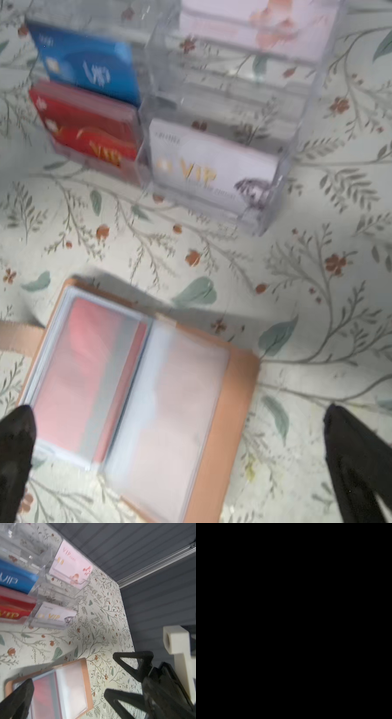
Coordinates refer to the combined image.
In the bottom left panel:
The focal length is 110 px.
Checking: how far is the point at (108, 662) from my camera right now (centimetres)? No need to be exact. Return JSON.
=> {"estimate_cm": 41}
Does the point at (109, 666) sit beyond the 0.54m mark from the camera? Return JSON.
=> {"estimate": false}
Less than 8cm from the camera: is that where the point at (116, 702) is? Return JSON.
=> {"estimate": false}
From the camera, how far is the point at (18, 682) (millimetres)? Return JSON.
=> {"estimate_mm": 158}
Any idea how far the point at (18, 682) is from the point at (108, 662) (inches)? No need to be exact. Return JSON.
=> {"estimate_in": 12}
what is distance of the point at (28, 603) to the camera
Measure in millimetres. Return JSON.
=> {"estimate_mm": 160}
